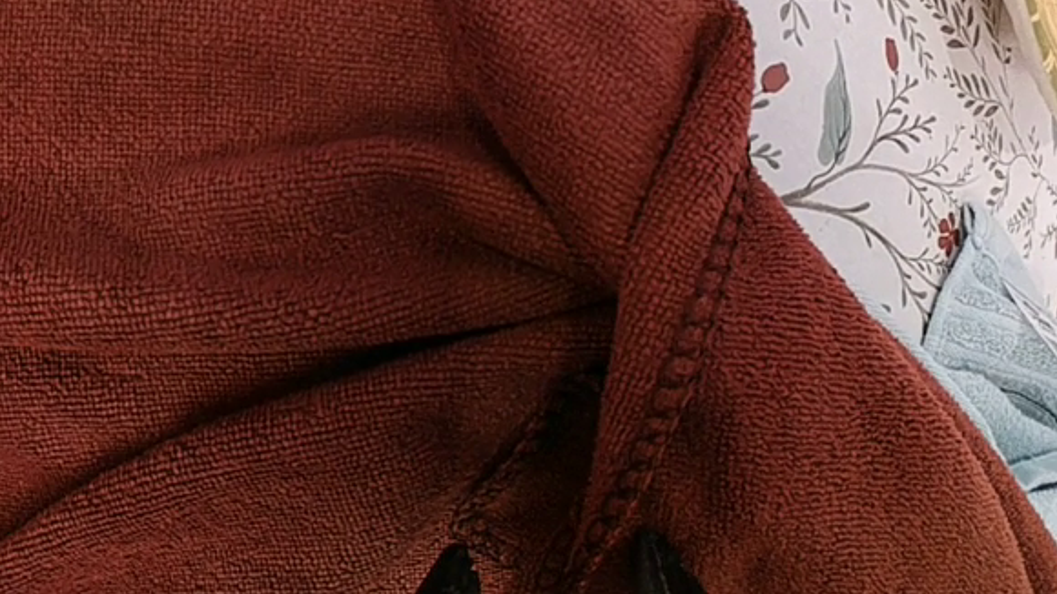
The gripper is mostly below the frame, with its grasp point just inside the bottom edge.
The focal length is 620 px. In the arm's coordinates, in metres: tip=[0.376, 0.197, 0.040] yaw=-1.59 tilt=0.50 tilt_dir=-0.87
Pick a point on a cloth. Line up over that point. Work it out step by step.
Cloth: at (383, 250)
Spot straight below the gripper: (557, 568)
Gap right in the picture ≈ -0.021 m
Gap up in the picture ≈ 0.052 m
Picture right, in the arm's axes = (cos(yaw), sin(yaw)) = (cos(-1.59), sin(-1.59)) = (-0.019, -1.000)
Picture up, in the arm's axes = (-sin(yaw), cos(yaw)) = (1.000, -0.019)
Move = gap right × picture right + gap up × picture up = -0.021 × (-0.019, -1.000) + 0.052 × (1.000, -0.019) = (0.052, 0.020) m
New position = tip + move = (0.376, 0.197) + (0.052, 0.020) = (0.428, 0.217) m
Distance to move = √(0.052² + 0.020²) = 0.056 m
Lined up before moving (within 0.02 m)? 0.056 ≥ 0.02, so no
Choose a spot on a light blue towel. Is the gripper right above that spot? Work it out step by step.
Light blue towel: at (1003, 356)
Spot straight below the gripper: (557, 568)
Gap right in the picture ≈ 0.170 m
Gap up in the picture ≈ 0.004 m
Picture right, in the arm's axes = (cos(yaw), sin(yaw)) = (cos(-1.59), sin(-1.59)) = (-0.019, -1.000)
Picture up, in the arm's axes = (-sin(yaw), cos(yaw)) = (1.000, -0.019)
Move = gap right × picture right + gap up × picture up = 0.170 × (-0.019, -1.000) + 0.004 × (1.000, -0.019) = (0.001, -0.170) m
New position = tip + move = (0.376, 0.197) + (0.001, -0.170) = (0.377, 0.027) m
Distance to move = √(0.001² + (-0.170)²) = 0.170 m
Lined up (within 0.02 m)? 0.170 ≥ 0.02, so no
